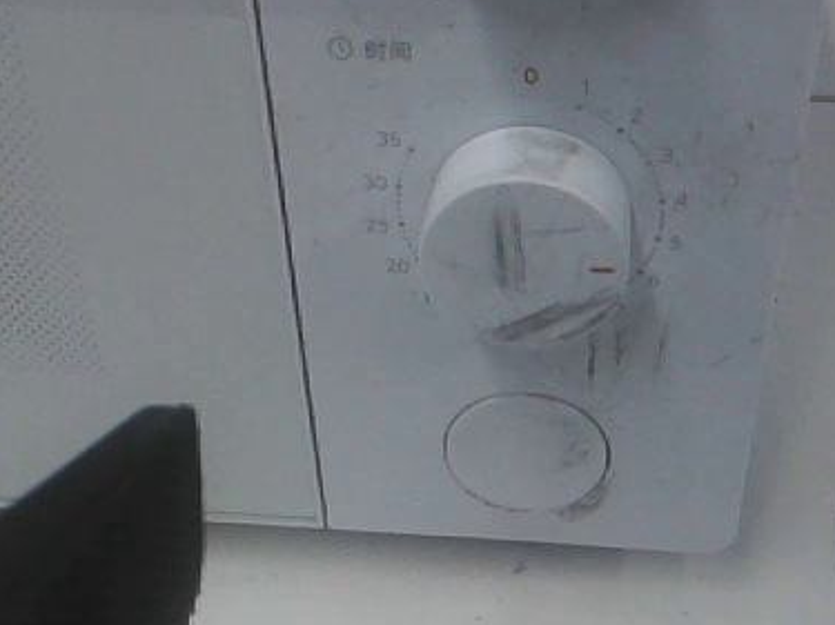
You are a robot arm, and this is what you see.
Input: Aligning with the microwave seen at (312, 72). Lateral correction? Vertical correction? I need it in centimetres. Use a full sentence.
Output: The in-plane displacement between the gripper axis and the microwave amounts to 3.6cm to the left and 2.3cm up.
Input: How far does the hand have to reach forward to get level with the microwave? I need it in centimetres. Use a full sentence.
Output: Looking down the gripper's axis, the fingertips are behind the microwave by 8.7cm.
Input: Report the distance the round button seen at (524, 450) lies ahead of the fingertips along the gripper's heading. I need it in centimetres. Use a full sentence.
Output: Projected onto the approach axis, the distance from the fingertips to the round button seen at (524, 450) comes to 10.2cm.
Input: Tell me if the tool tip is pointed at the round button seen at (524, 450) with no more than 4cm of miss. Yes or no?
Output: No.
